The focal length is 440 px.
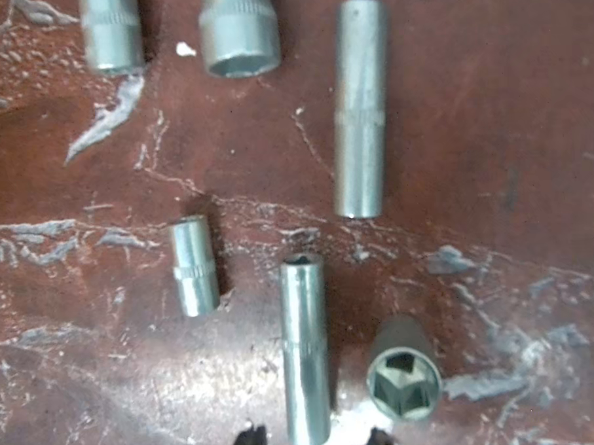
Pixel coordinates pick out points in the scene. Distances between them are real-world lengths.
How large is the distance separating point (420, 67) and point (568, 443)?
0.321 ft

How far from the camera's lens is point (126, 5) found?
11.0 centimetres

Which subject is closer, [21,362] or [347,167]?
[347,167]

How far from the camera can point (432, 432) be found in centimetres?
12.3

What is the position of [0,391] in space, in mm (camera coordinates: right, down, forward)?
(-100, 53, 155)

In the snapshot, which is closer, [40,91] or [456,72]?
[456,72]

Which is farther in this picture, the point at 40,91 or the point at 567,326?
the point at 40,91

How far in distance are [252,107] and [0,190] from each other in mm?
85

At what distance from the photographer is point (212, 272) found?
0.123 m

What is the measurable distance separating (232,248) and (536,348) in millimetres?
83

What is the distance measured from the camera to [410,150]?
110mm

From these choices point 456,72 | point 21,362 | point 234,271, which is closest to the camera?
point 456,72

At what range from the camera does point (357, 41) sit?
0.321ft

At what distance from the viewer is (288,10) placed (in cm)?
11.0

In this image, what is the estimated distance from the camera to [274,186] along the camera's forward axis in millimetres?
120

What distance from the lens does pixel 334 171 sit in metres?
0.108

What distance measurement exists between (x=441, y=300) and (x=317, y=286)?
0.033 m

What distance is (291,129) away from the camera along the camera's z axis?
0.116 meters

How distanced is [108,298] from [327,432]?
7.5cm

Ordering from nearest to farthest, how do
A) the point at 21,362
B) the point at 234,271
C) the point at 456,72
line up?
the point at 456,72 < the point at 234,271 < the point at 21,362

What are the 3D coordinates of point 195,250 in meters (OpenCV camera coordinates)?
(-0.027, 0.007, 0.119)

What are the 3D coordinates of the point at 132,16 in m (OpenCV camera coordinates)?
(-0.042, -0.049, 0.111)

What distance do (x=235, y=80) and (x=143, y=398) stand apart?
95 millimetres
